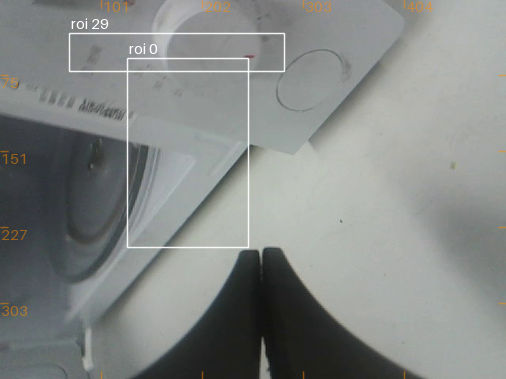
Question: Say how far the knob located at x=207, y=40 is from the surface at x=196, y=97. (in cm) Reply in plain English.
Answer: ~3.8 centimeters

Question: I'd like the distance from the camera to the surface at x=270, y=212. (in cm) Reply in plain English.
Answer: Somewhere near 25.7 centimeters.

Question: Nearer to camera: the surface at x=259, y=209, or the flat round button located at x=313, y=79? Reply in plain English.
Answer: It looks like the flat round button located at x=313, y=79 is nearer.

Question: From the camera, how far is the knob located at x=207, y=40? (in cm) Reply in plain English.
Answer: Roughly 13.9 centimeters.

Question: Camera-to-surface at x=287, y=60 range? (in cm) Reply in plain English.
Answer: Around 17.5 centimeters.

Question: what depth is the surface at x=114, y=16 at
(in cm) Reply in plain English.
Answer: Depth: 13.7 centimeters.

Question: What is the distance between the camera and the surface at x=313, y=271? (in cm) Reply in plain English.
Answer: Looks like 22.2 centimeters.

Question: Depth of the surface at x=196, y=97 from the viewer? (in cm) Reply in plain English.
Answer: I'd estimate 17.4 centimeters.

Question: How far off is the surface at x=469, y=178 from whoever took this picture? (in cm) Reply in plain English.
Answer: Roughly 17.2 centimeters from the viewpoint.

